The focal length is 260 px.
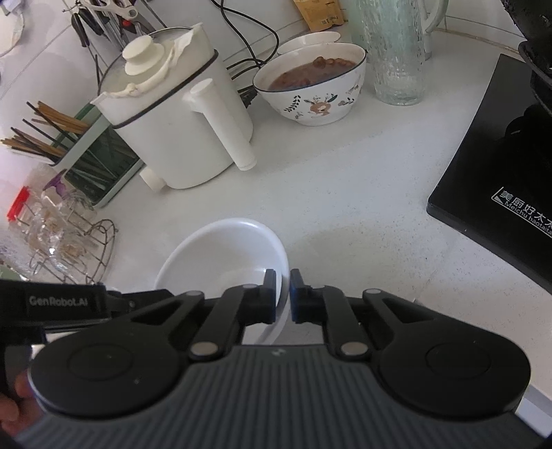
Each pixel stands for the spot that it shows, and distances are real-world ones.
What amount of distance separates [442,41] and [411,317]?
0.604 meters

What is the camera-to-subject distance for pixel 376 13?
214 millimetres

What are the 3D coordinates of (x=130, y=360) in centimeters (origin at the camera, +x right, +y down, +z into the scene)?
(-3.5, 3.5, 4.5)

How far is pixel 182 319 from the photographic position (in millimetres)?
69

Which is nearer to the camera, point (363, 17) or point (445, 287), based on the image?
point (445, 287)

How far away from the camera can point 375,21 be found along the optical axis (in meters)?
0.225

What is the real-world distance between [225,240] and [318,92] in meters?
0.183

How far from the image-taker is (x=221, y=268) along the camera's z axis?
0.599 ft

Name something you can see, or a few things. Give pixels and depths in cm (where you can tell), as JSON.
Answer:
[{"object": "flowered bowl", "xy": [312, 83]}, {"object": "black induction cooker", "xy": [500, 173]}, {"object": "chopstick holder", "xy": [97, 162], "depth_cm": 38.4}, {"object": "glass tumbler", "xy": [393, 52]}, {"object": "white electric pot", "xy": [173, 114], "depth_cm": 24.4}]

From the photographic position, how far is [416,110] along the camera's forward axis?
0.277 meters

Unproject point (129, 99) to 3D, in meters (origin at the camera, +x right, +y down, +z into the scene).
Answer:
(-0.157, -0.119, 0.215)

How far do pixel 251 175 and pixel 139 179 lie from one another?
257mm

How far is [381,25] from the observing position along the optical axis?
226 millimetres

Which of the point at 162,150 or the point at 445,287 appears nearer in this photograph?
the point at 445,287

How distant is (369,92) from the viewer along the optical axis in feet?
1.087

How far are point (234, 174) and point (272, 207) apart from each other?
0.280ft

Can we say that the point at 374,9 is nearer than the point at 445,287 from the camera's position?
No

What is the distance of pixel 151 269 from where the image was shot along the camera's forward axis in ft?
0.904
